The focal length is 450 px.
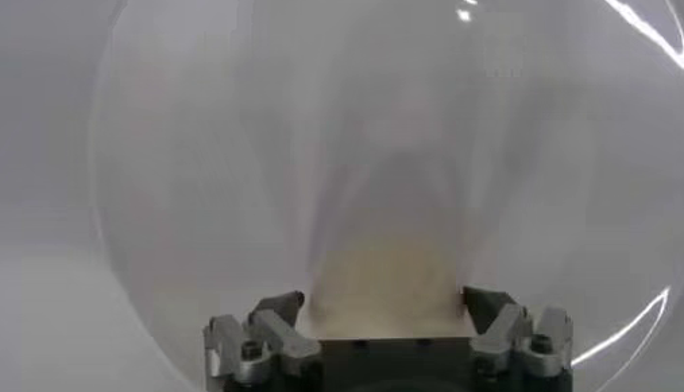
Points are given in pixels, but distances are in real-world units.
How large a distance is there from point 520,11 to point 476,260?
138mm

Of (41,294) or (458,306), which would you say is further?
(41,294)

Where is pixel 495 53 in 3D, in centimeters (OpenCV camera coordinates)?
(8.5, -7.8, 24.0)

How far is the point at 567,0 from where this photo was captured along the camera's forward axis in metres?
0.231

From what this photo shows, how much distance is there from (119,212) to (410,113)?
0.161 meters

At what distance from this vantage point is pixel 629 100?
0.230m

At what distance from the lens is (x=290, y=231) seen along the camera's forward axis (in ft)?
0.810

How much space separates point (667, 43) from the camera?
22.1 cm

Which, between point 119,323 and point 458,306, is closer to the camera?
point 458,306

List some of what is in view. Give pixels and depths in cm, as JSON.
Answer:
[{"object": "bun", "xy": [383, 266], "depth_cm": 23.2}, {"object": "plate", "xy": [209, 151], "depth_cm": 24.3}]

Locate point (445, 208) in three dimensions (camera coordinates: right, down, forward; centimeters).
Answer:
(5.8, 0.7, 24.4)

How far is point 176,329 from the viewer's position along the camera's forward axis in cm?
23.7

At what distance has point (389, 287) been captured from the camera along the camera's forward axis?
0.228 metres

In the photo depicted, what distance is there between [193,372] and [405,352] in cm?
13.5

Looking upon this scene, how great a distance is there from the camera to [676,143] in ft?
0.736

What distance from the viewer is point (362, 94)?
0.245 metres

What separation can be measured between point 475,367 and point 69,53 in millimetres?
262
